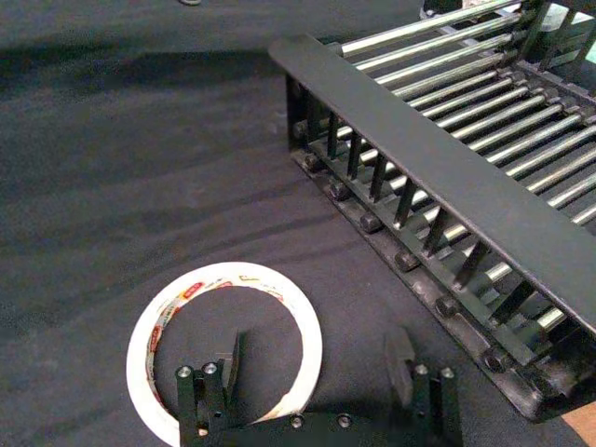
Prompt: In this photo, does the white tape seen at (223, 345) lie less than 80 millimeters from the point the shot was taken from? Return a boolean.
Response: false

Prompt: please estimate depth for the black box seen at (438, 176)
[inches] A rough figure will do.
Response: roughly 5 inches

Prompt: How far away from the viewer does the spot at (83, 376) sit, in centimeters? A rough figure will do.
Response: roughly 18 centimeters

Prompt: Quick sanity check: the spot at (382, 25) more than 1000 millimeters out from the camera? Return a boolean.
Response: false

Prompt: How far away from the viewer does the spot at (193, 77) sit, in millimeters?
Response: roughly 358 millimeters

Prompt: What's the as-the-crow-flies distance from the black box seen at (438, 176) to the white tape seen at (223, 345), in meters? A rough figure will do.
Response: roughly 0.13 meters

